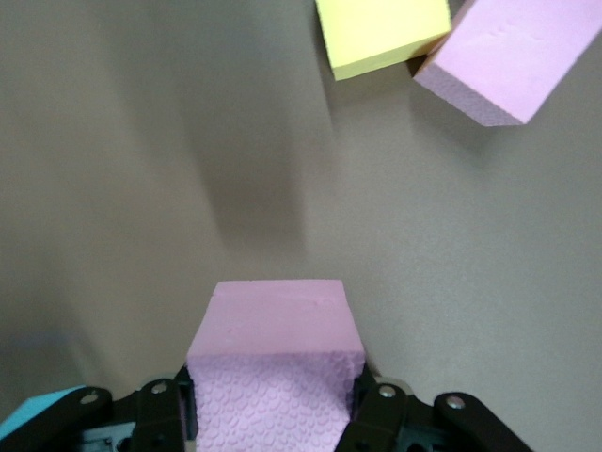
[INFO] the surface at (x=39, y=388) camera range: 0.350 m.
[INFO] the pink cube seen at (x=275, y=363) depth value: 0.119 m.
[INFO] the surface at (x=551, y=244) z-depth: 0.263 m.
